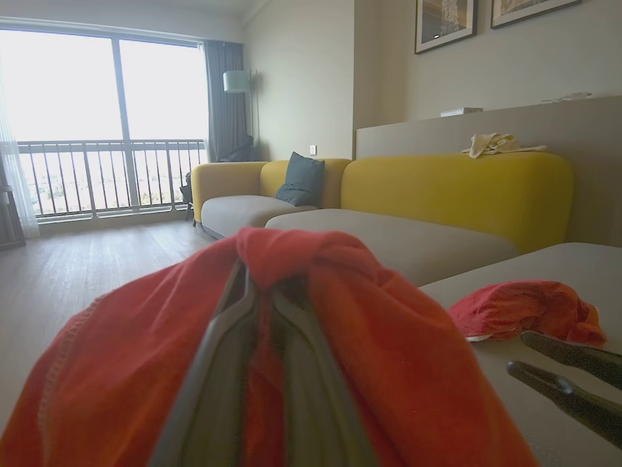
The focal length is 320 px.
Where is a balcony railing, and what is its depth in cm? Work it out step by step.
Location: (92, 177)
Opposite edges: (112, 140), (113, 212)
Size in the image = sqrt((113 - 112)^2 + (212 - 140)^2) = 72 px
Actual size: about 76.8 cm
Distance from the camera = focal length * actual size / size in the image = 320 * 76.8 / 72 = 341.3 cm
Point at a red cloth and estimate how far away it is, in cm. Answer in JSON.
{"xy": [538, 305], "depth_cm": 48.5}
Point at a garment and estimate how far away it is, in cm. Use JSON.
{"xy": [492, 143], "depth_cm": 136.3}
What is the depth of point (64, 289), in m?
1.779
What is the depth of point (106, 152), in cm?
336.6
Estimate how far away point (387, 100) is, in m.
2.405
